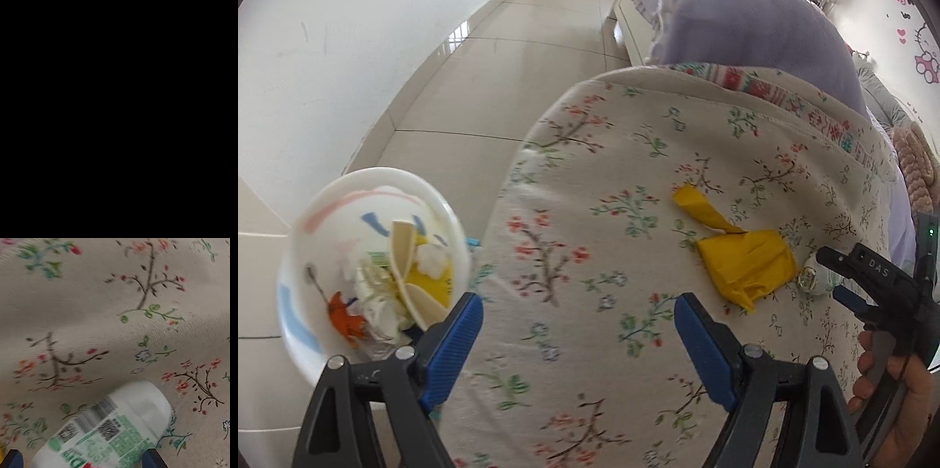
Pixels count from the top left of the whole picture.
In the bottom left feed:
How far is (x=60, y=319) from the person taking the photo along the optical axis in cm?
10.8

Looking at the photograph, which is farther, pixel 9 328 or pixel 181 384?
pixel 181 384

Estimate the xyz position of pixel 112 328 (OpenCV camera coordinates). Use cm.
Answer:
(-0.1, -1.4, 10.9)

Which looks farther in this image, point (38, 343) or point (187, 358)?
point (187, 358)

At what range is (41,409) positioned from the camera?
139 millimetres

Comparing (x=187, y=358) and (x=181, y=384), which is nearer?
(x=187, y=358)

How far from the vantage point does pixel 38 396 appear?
127 millimetres

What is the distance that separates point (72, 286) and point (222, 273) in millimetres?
119

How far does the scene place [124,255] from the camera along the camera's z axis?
112 millimetres

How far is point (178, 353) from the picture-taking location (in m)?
0.118

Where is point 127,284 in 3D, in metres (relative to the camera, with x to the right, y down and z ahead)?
(0.009, -0.043, 0.119)

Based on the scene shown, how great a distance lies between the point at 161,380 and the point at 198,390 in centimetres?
3.4

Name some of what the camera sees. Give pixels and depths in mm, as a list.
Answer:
- white bottle (101, 441): 113 mm
- floral bedspread (146, 320): 111 mm

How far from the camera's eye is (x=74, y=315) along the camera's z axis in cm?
11.0

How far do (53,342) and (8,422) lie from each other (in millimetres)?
87

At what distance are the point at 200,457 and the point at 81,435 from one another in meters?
0.087

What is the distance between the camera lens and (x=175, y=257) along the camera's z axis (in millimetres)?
125

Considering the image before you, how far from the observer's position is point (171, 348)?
113 millimetres
